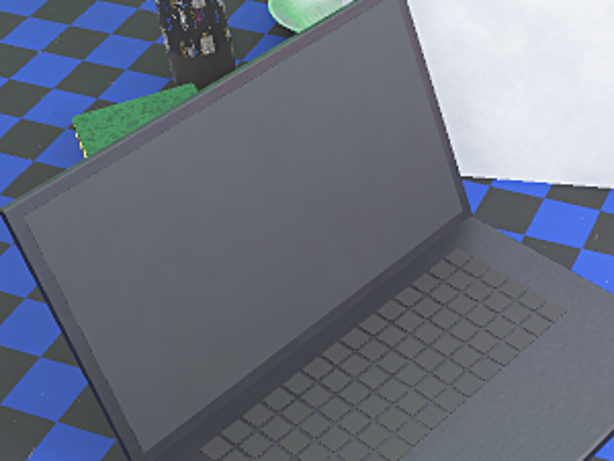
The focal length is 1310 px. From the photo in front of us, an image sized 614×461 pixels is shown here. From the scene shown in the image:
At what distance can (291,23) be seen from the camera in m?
1.313

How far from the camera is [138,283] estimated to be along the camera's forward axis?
0.882m

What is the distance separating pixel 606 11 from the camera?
973 millimetres

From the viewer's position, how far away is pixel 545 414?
0.896 meters

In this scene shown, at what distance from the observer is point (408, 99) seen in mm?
997

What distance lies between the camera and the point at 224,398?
3.093 ft
